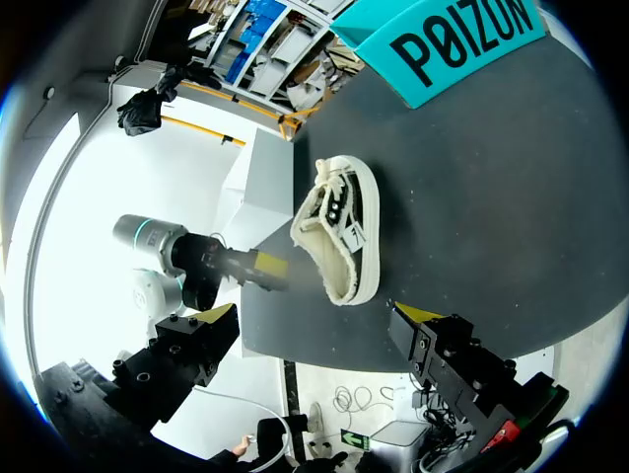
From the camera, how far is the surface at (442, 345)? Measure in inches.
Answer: 2.3 inches
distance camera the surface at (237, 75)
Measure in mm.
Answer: 1675 millimetres
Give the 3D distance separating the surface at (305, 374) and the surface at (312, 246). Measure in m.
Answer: 1.604 metres
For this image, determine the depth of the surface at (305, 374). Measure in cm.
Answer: 145.6 centimetres
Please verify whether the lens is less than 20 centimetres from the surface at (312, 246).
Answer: nope
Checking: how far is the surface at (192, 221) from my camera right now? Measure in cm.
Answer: 147.5 centimetres
